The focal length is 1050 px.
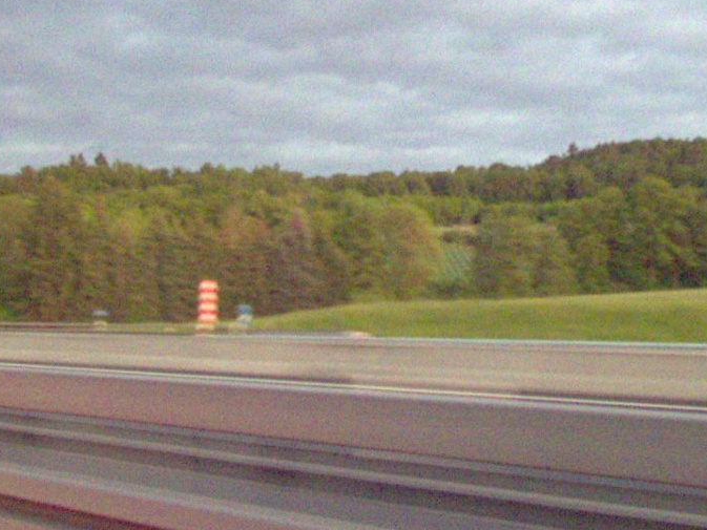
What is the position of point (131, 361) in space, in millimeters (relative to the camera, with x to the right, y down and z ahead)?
(-6101, 2601, 28656)

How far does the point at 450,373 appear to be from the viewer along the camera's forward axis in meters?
21.8

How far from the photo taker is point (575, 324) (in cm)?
6707

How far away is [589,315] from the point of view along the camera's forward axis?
6803 centimetres

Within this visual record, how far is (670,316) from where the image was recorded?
6476 cm

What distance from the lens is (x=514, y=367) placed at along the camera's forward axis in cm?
2084

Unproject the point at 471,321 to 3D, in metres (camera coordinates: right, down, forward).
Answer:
(8.07, 3.83, 71.85)

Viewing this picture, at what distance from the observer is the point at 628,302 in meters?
76.3

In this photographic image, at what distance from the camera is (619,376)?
765 inches

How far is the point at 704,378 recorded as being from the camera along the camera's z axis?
18.4 m

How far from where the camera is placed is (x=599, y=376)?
64.5 ft
